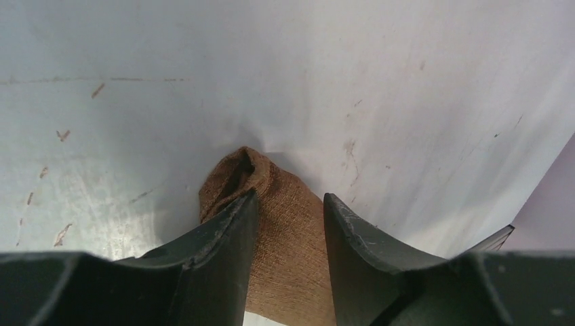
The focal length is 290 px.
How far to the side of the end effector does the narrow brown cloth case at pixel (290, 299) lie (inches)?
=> right 0.1in
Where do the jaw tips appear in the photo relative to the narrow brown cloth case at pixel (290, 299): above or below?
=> above
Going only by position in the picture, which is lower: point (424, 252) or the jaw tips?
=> point (424, 252)
